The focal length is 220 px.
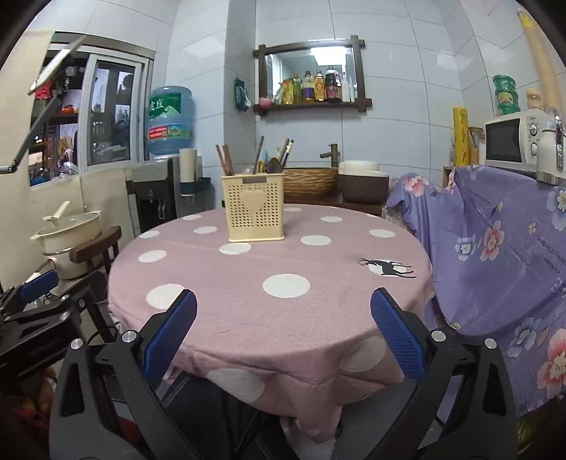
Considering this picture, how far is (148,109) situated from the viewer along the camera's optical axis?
2.983 feet

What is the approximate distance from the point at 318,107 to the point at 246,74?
54.9cm

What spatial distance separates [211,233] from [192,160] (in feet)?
1.85

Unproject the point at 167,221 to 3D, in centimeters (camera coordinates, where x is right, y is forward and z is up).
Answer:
(-60.5, 102.9, 3.6)

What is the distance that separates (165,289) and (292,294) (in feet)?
0.67

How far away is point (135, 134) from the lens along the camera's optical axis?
102.0 cm

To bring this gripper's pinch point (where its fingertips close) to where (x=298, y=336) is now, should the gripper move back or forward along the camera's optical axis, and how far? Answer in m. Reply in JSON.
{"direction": "forward", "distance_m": 0.092}

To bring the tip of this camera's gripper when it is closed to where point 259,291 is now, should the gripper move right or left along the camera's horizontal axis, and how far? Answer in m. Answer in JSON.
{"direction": "left", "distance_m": 0.037}

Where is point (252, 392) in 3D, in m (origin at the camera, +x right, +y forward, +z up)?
(-0.036, 0.201, -0.194)

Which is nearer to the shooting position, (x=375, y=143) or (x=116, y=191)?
(x=116, y=191)

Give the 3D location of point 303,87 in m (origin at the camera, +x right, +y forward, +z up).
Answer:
(0.131, 1.180, 0.902)

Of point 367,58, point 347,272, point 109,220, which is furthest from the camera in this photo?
point 367,58

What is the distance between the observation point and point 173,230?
0.62 meters

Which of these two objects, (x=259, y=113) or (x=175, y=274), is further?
(x=259, y=113)

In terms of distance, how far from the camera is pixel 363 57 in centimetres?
104.7

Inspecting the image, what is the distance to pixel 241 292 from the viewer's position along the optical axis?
0.31 m

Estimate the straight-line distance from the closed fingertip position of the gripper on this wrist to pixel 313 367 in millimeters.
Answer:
135

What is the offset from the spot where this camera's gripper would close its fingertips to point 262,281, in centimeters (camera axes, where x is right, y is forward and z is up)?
(-3.4, 21.0, -4.9)

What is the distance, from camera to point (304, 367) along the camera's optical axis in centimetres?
19.7

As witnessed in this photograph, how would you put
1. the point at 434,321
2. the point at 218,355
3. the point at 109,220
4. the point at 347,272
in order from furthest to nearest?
1. the point at 109,220
2. the point at 434,321
3. the point at 347,272
4. the point at 218,355

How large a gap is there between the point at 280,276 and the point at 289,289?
0.138ft

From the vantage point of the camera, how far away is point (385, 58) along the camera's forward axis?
100.2 cm

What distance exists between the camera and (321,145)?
4.397 feet

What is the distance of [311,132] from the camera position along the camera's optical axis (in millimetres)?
1331

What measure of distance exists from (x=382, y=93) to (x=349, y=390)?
1.50 metres

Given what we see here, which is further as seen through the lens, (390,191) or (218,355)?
(390,191)

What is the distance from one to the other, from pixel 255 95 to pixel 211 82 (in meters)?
0.41
